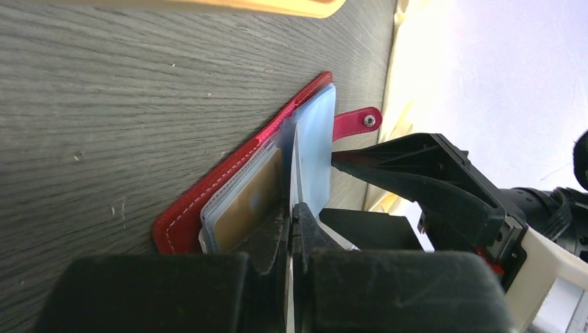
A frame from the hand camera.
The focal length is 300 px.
So how far away from us is the spot at pixel column 437, row 76 in this picture, in cm? -> around 61.5 cm
So how far away from us is the spot at pixel column 91, row 54 in this picture, in cm? -> around 6.3 cm
So how far away from us is the spot at pixel column 405, row 75 in this picture, in cm? -> around 49.5 cm
So how far away from us is the spot at pixel column 433, row 155 in this picture, in cm? -> around 20.1 cm
So how far away from us is the spot at pixel column 400, row 25 in this picture, in cm? -> around 44.3 cm
So how far away from us is the spot at pixel column 533, row 220 in this picture, in cm? -> around 17.7 cm
